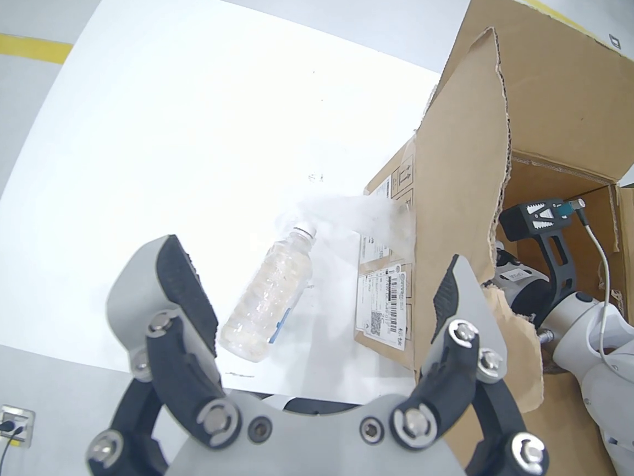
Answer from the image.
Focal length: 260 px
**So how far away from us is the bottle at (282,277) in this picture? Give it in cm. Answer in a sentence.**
Along the camera's viewing axis, the bottle at (282,277) is 32.8 centimetres out.

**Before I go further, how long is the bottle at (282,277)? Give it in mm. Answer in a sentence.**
The actual length of the bottle at (282,277) is close to 183 millimetres.

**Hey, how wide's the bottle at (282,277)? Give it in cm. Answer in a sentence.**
The width of the bottle at (282,277) is 6.2 centimetres.

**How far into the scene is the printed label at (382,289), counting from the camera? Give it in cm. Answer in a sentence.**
The printed label at (382,289) is at a depth of 29.3 centimetres.

